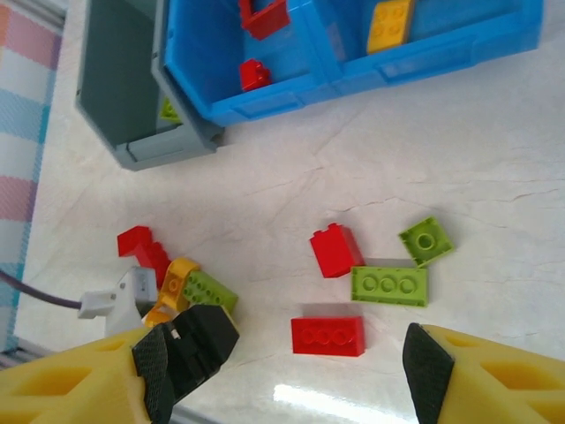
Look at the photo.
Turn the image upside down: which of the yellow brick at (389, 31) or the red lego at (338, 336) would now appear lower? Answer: the yellow brick
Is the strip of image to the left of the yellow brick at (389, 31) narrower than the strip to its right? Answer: no
